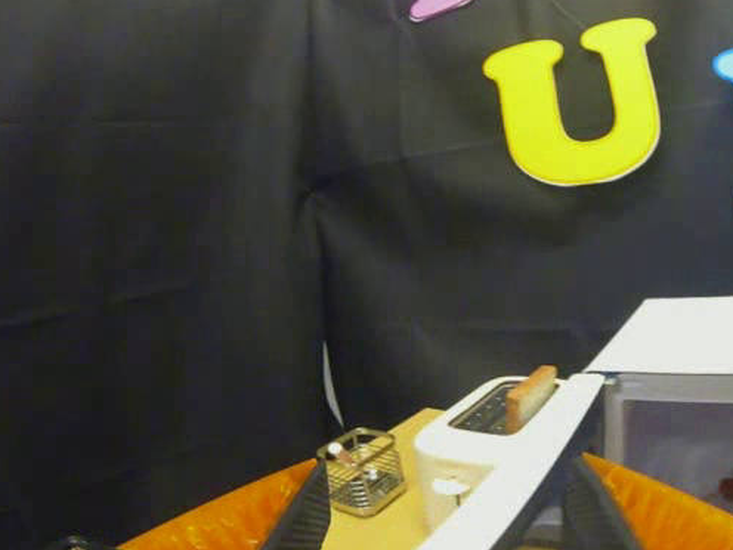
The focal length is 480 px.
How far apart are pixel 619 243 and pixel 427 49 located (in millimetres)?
588

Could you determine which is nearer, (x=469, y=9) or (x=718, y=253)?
(x=718, y=253)

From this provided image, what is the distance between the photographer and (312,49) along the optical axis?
104.6 cm

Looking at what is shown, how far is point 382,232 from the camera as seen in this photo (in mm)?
990

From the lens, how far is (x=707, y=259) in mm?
592

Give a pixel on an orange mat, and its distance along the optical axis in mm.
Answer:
[213, 531], 97 mm

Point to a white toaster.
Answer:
(479, 435)

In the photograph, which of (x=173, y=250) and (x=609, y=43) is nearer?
(x=609, y=43)

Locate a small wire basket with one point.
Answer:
(364,469)

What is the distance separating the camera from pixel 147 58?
0.813 metres

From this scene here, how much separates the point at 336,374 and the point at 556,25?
964mm

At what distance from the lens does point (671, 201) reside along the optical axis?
62.1 centimetres

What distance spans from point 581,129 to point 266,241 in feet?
2.161

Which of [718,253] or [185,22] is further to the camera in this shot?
[185,22]

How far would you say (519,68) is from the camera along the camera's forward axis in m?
0.762

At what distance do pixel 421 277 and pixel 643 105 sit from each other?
54.6 centimetres

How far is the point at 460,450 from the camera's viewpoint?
394 mm

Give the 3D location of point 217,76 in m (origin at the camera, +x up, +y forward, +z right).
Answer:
(0.474, 0.914, -0.330)

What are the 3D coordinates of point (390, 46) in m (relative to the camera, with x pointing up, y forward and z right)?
(0.567, 0.944, 0.034)

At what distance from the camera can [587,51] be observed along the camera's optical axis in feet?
2.221
